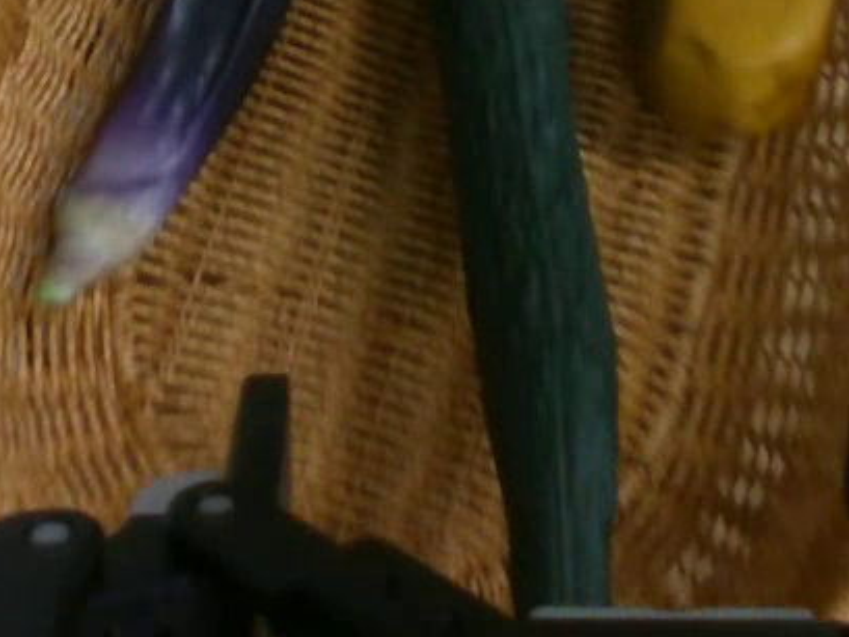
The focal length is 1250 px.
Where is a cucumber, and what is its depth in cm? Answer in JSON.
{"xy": [540, 312], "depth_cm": 30.5}
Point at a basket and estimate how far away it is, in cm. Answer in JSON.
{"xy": [789, 266], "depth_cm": 35.6}
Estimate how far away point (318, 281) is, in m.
0.372
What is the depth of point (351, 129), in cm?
38.6
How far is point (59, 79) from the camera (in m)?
0.362
